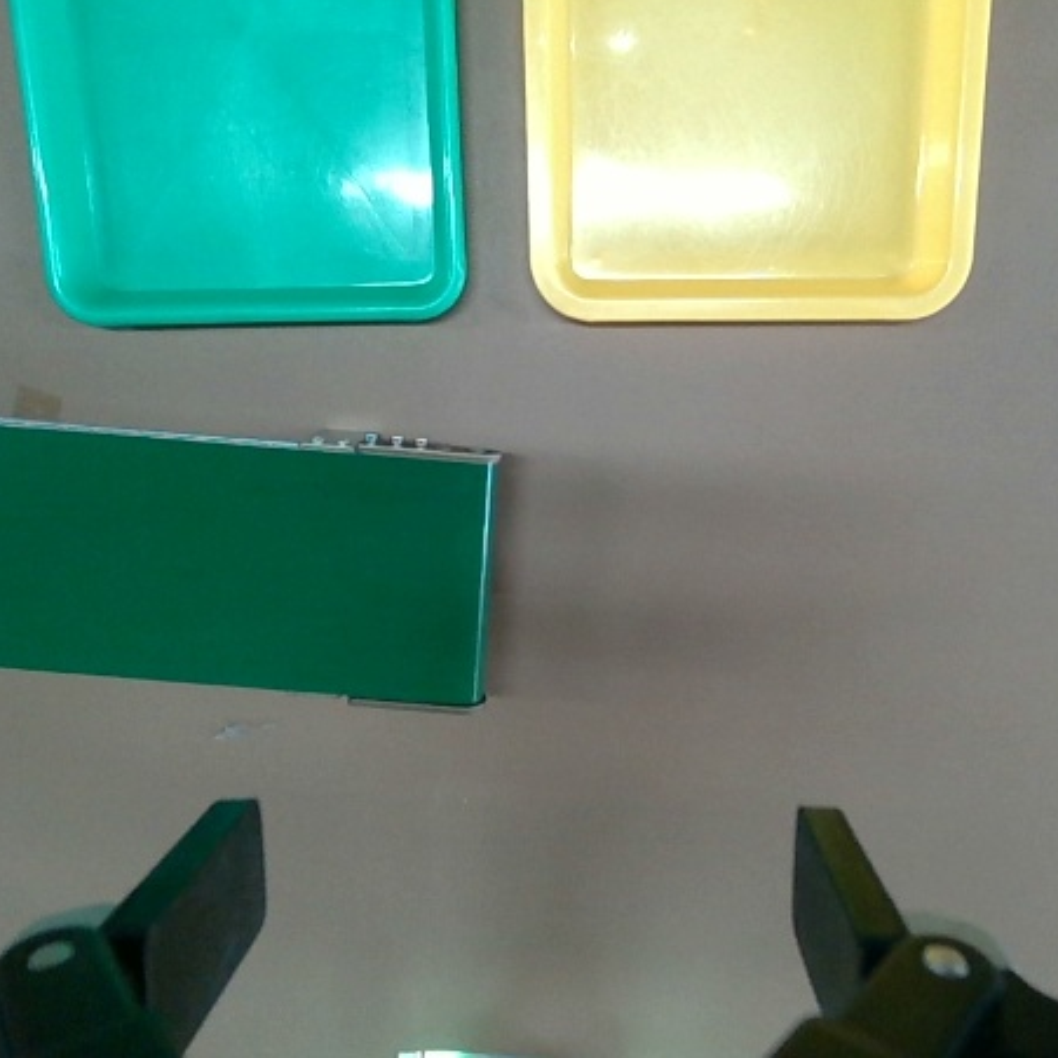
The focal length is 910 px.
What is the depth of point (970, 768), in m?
0.64
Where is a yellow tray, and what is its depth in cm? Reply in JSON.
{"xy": [756, 102], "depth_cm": 54.4}
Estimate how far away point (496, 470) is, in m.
0.53
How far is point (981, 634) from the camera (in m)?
0.62
